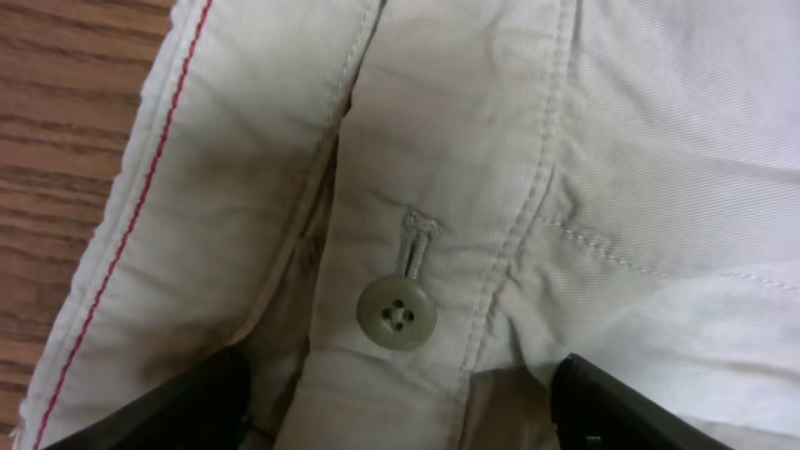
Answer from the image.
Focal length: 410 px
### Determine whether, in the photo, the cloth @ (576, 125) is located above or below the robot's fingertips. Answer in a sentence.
The cloth @ (576, 125) appears above the robot's fingertips in the photo.

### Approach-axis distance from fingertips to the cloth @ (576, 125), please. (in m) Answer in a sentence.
Depth-wise, along the approach, the cloth @ (576, 125) lies in front of the fingers by 0.030 meters.

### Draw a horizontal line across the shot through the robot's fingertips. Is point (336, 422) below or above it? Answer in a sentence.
Point (336, 422) appears below the robot's fingertips in the shot.

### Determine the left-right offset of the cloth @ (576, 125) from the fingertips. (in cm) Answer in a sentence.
The lateral shift required before the jaws line up with the cloth @ (576, 125) is 4.4 centimeters to the right.

